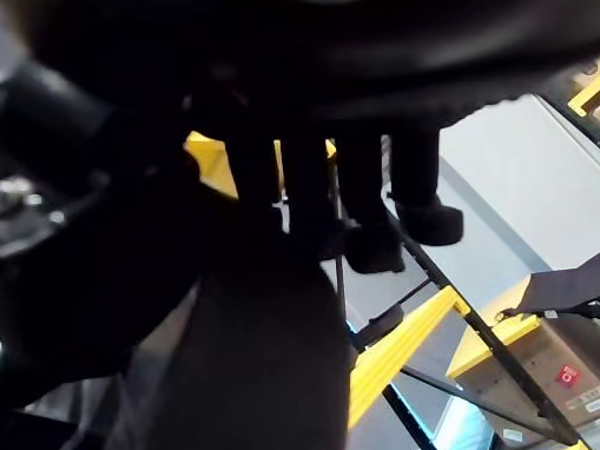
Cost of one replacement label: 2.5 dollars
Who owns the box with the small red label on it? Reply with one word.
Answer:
Unknown
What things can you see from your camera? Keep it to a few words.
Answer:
Dark blurry fingers, yellow bars, black frame, box with red label
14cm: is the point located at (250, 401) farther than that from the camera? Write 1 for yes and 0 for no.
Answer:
0
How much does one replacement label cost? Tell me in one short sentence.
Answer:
One replacement label costs 2.5 dollars.
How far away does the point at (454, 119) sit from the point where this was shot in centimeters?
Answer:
8.0
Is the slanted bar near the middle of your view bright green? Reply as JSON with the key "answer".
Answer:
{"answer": "no"}
